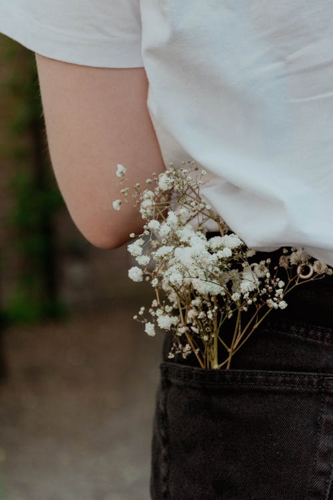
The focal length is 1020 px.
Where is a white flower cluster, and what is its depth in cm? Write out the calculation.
Position in the image: (200, 266)
Opposite edges: (122, 166), (240, 338)
Apparent size = sqrt((240 - 122)**2 + (338 - 166)**2) = 209 px
Physical size ~ 19.0 cm
Depth = focal length * physical size / apparent size = 1020 * 19.0 / 209 = 92.7 cm
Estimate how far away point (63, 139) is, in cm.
96.2
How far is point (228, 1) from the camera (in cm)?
85.8
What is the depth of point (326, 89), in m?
0.864
